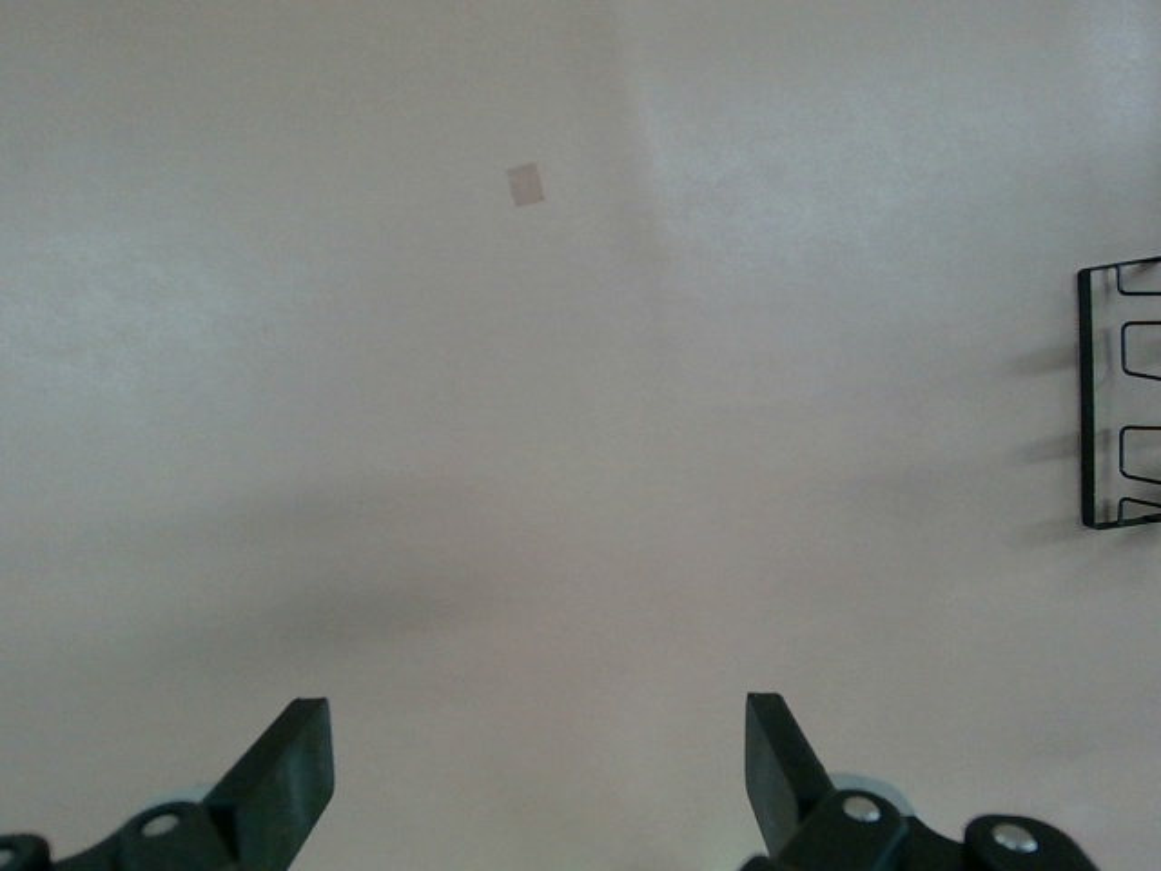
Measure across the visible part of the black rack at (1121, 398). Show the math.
Real span ≈ 22.9 cm
Edge pixels: (1119, 264), (1119, 527)
Span in the image = 527 - 264 = 263 px
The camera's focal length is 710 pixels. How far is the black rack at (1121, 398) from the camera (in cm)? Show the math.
Distance = focal length · real span / span in the image = 710 · 22.9 / 263 = 61.8 cm
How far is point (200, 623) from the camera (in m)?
0.59
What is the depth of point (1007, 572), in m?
0.62
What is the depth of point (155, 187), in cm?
53.7
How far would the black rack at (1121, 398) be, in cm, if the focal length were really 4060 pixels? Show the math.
Distance = focal length · real span / span in the image = 4060 · 22.9 / 263 = 353.5 cm
